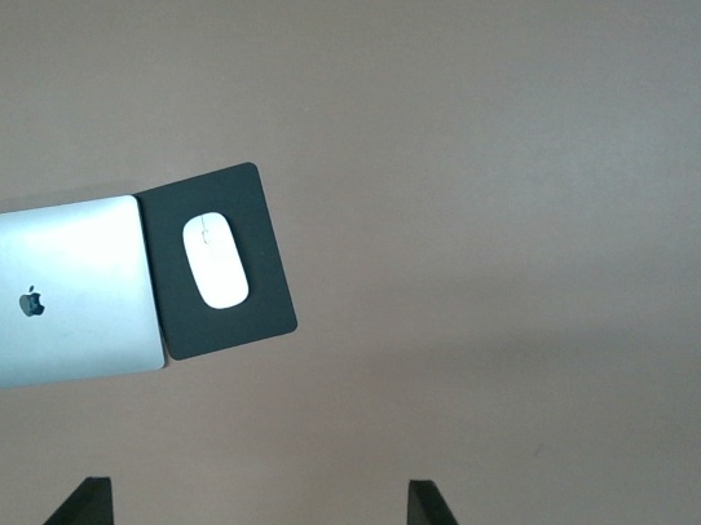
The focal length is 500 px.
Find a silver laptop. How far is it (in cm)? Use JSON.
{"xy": [35, 296], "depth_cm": 60.5}
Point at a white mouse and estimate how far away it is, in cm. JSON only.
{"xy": [211, 248], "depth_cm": 58.5}
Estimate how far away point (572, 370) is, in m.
0.615
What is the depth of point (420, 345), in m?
0.614
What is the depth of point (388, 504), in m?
0.646
